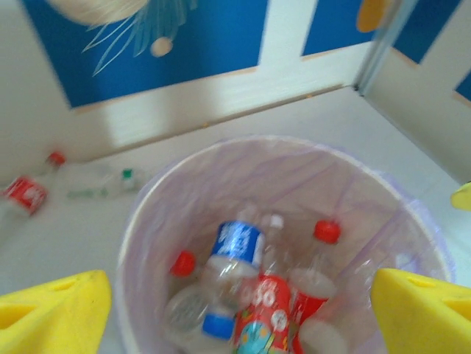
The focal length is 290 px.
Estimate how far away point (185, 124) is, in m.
0.71
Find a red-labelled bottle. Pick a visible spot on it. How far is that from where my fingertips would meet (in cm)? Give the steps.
Where the fingertips would meet: pixel (240, 284), depth ≈ 9.4 cm
Red-labelled bottle: pixel (23, 194), depth ≈ 50.7 cm
Forward = object depth - fingertip depth = 50.7 - 9.4 = 41.3 cm
Right of the fingertips ≈ -37.7 cm
Down from the fingertips ≈ -0.4 cm
Distance = √(forward² + right² + down²) = √(41.3² + (-37.7)² + (-0.4)²) = 55.9 cm
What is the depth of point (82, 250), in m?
0.51
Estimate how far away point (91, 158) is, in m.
0.65
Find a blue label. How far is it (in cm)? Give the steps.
Pixel: (236, 245)
Opposite edges: (216, 236), (261, 247)
Size in the image = √((261 - 216)² + (247 - 236)²) = 46 px
Actual size ≈ 5.2 cm
Depth = focal length × actual size / size in the image = 290 × 5.2 / 46 = 32.8 cm
